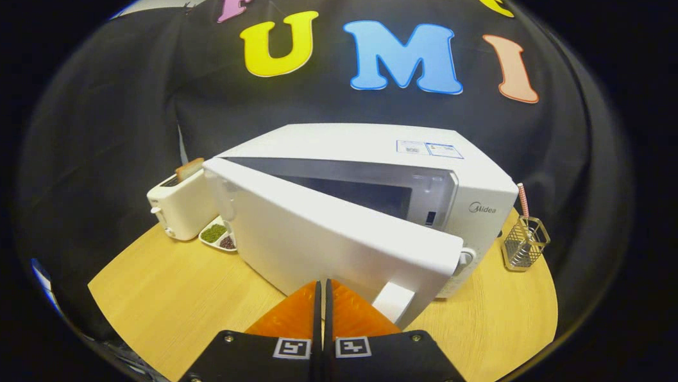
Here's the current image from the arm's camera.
Input: camera to point 430,215 distance pls
Output: 210 mm
Input: Out of point 301,205 and point 259,130, which one is the farther away?
Output: point 259,130
Input: Quick one: depth of point 300,51?
Output: 522 mm
Input: Quick one: depth of point 432,209?
Output: 206 mm
Input: What's the distance from my viewpoint to point 441,323?
Output: 230 mm
Input: Point 435,141 — depth?
Output: 273 mm
